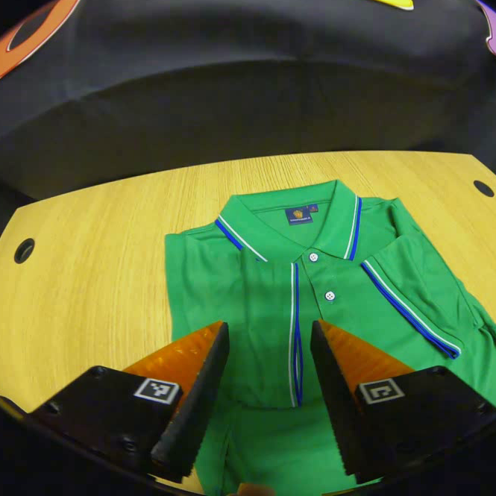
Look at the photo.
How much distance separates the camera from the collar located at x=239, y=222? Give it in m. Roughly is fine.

0.26 m.

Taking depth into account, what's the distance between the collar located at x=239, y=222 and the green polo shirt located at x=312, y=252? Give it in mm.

89 mm.

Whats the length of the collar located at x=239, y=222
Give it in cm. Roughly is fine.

16 cm.

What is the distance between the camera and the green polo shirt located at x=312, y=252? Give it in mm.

234 mm.

